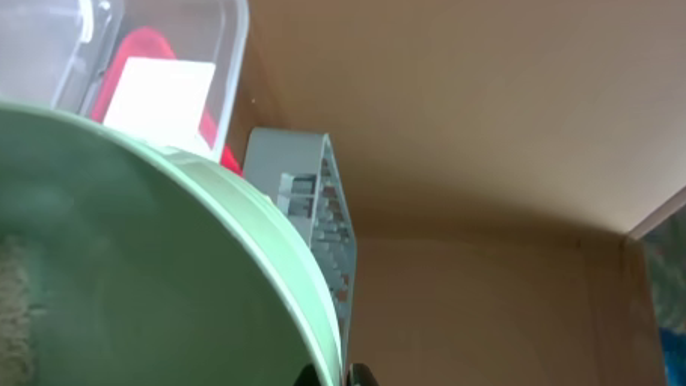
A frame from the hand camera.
Find the depth of the spot at pixel (x=180, y=39). (Unit: m)
The spot at pixel (x=180, y=39) sits about 0.320 m away.
Farther one, the spot at pixel (x=45, y=377) or the spot at pixel (x=252, y=154)?
Farther: the spot at pixel (x=252, y=154)
how far away is the spot at pixel (x=537, y=27) from the camera in this shot
(Unit: m)
Depth: 0.608 m.
Depth-wise, which is further back, the spot at pixel (x=680, y=199) or the spot at pixel (x=131, y=20)?
Farther: the spot at pixel (x=680, y=199)
The spot at pixel (x=116, y=385) closer than 0.2 m to the lens? Write 1 for yes and 0 for no.
1
Length of the straight line joining the spot at pixel (x=45, y=377) and the spot at pixel (x=537, y=27) (m)?
approx 0.627 m
Please determine how far apart the spot at pixel (x=116, y=385) and the spot at pixel (x=131, y=20) are. (Unit: m)
Straight line: 0.270 m.
